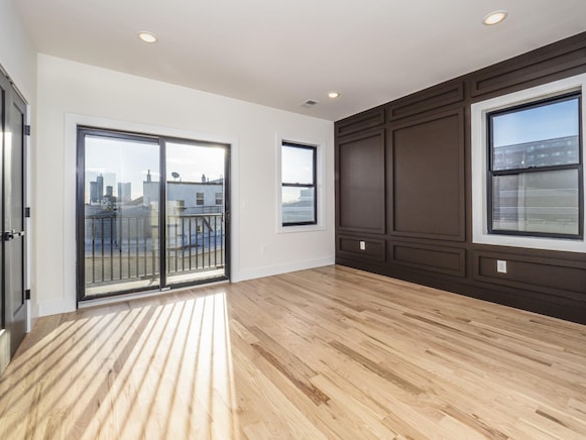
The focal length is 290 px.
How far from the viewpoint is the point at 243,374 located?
1.93 metres

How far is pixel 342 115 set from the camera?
5.08m

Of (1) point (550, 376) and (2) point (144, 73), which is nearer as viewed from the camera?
(1) point (550, 376)

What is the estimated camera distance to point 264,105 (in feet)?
14.9

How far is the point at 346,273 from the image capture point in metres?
4.72

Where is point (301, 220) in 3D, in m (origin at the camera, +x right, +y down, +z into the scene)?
(0.15, 0.01, 5.25)

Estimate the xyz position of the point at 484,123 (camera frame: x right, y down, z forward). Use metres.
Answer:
(2.25, -1.13, 3.41)

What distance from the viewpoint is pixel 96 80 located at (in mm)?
3271

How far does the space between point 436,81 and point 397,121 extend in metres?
0.75

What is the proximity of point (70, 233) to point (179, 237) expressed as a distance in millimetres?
1201

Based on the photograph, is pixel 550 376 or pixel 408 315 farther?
pixel 408 315

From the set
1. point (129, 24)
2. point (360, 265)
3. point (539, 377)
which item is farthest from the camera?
point (360, 265)

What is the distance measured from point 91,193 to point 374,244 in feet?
12.9

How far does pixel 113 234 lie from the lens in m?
3.53

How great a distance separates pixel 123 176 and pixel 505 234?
4.49 metres

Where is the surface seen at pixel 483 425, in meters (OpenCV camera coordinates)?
(0.97, 1.04, 1.47)

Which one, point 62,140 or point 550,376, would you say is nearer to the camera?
point 550,376

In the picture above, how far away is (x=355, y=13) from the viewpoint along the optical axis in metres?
2.39

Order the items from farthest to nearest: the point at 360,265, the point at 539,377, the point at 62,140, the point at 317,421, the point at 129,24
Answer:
1. the point at 360,265
2. the point at 62,140
3. the point at 129,24
4. the point at 539,377
5. the point at 317,421

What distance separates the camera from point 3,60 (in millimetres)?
1978

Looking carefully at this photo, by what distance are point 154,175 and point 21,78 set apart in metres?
1.48

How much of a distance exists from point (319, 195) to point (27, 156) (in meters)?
3.95

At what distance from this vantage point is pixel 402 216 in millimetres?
4307
